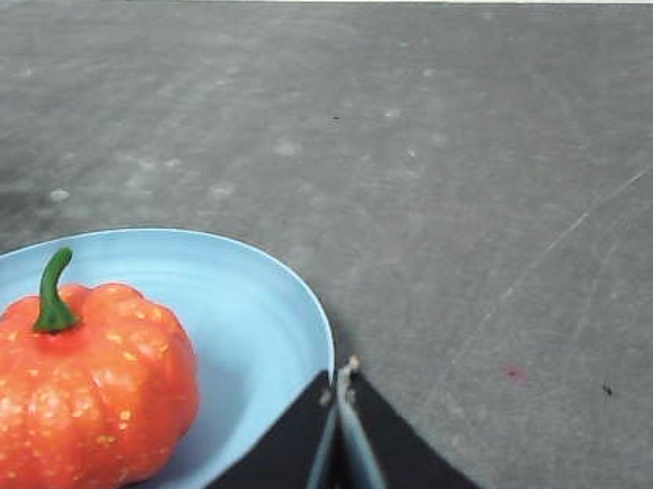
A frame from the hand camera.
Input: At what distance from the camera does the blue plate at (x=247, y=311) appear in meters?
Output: 0.327
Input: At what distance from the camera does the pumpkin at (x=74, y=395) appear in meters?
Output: 0.224
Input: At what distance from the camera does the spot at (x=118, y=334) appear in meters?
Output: 0.240
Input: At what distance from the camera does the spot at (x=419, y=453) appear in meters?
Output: 0.095
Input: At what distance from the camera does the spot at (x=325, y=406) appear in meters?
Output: 0.110
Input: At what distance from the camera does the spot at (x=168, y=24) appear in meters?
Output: 0.719
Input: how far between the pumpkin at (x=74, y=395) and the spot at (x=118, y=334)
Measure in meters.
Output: 0.025
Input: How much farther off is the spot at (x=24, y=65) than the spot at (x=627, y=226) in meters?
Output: 0.267
